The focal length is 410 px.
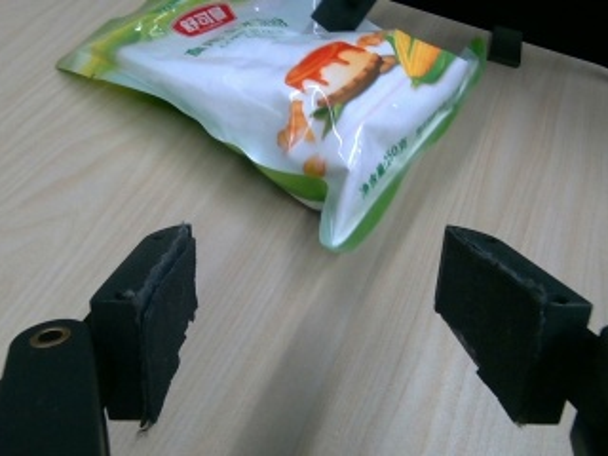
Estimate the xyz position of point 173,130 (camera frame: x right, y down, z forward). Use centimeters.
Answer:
(-6.8, -5.1, 21.1)

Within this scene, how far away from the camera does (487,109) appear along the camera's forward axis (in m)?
0.249

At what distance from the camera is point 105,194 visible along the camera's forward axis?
0.600 ft

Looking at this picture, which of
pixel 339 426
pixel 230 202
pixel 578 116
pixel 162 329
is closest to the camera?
pixel 162 329

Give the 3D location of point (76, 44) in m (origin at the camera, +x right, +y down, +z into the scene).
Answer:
(-0.140, -0.113, 0.243)

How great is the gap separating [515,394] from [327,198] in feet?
0.328

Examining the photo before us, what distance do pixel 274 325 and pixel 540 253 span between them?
0.126 meters

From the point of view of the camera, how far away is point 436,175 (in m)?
0.213

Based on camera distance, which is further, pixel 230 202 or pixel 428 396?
pixel 230 202

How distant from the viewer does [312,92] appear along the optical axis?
0.171 metres

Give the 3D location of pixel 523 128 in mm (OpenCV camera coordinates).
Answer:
(125, -57, 242)

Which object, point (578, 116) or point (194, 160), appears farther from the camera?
point (578, 116)

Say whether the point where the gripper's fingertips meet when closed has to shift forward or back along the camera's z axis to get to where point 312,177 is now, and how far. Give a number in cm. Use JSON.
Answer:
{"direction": "forward", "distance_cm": 5.4}

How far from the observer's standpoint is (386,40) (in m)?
0.192

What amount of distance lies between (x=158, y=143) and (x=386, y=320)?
138 millimetres

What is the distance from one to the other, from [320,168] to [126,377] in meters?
0.114

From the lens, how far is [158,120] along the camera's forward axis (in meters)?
0.214

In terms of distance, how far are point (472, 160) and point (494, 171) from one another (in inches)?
0.50

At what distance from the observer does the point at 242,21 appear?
0.743ft

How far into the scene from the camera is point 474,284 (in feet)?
0.293

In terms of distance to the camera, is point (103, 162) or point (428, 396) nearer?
point (428, 396)

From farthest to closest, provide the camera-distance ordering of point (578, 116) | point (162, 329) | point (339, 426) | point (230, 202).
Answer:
point (578, 116), point (230, 202), point (339, 426), point (162, 329)

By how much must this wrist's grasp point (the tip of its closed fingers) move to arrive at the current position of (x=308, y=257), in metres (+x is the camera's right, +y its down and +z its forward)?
(-0.002, 0.006, 0.064)

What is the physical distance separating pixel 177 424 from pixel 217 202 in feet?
0.309

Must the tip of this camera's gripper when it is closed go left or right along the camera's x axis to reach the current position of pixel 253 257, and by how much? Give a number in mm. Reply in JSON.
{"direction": "left", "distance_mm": 25}

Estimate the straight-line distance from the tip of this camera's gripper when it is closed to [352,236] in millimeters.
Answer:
47

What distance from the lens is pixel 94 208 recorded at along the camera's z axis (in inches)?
7.02
